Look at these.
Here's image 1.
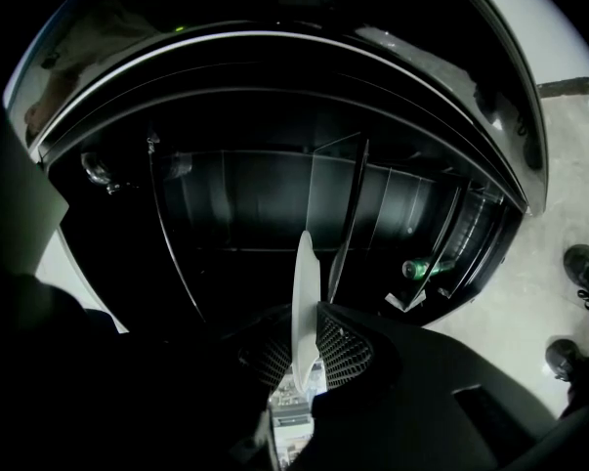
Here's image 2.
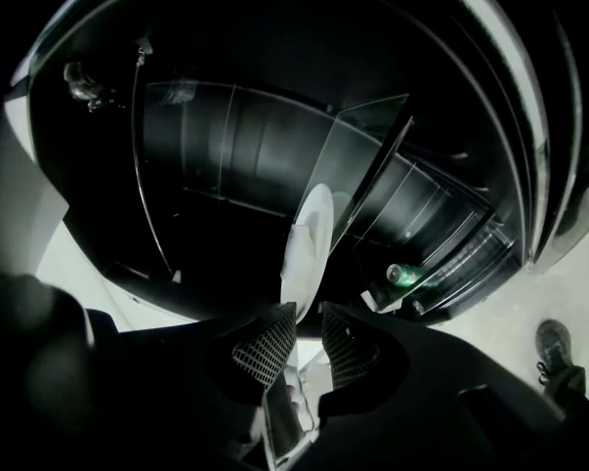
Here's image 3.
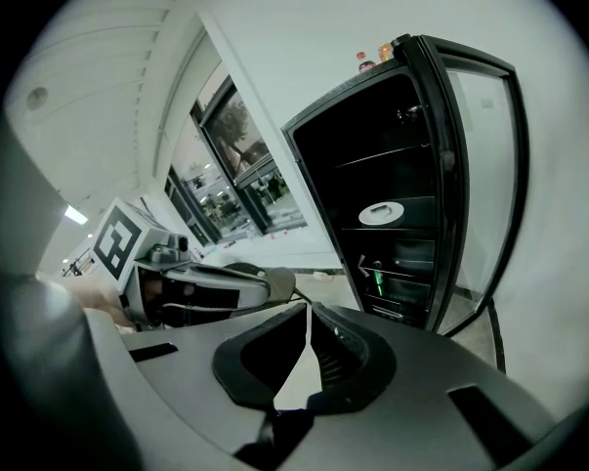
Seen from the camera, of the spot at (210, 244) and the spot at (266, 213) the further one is the spot at (210, 244).
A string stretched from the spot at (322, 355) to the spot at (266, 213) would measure 1654 mm.
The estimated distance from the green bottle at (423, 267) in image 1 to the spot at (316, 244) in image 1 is 301 mm.
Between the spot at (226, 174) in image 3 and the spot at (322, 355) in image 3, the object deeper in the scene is the spot at (226, 174) in image 3.
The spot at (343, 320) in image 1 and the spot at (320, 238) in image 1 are 320 mm apart.
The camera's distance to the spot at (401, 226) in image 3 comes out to 359 mm.
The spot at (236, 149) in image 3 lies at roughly 1299 mm from the camera.
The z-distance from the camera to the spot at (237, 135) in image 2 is 259 mm.
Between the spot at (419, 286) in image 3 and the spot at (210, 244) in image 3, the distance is 3489 mm.
